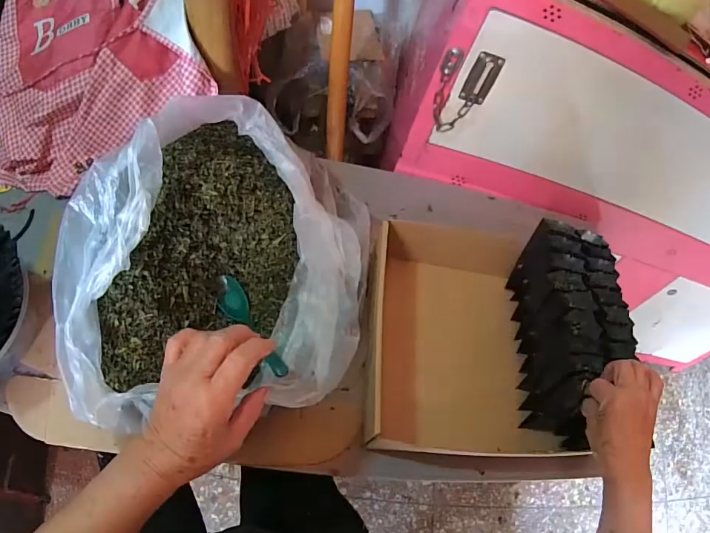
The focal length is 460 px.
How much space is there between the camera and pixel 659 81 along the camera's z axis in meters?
0.487

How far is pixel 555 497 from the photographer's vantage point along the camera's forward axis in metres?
1.015

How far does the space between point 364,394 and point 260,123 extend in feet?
1.103

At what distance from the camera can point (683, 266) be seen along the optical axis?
0.809 m

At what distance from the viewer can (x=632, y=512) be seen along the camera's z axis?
325mm

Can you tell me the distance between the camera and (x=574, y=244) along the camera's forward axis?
544mm

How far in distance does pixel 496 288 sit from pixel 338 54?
1.562 feet

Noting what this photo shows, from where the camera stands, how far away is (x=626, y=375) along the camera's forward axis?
395 mm

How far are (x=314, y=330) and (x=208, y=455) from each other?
0.601ft

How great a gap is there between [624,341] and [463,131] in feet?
1.216

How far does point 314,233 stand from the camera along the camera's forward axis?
489mm

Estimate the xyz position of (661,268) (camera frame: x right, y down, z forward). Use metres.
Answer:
(0.671, -0.008, 0.841)

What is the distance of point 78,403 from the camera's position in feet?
1.186

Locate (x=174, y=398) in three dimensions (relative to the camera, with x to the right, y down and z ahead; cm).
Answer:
(-13.8, 9.5, 31.3)

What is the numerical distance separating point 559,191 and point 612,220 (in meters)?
0.143

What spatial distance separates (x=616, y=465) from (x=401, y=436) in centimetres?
25.0

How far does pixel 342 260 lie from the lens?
492mm

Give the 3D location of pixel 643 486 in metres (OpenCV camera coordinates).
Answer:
(0.274, 0.210, 0.335)
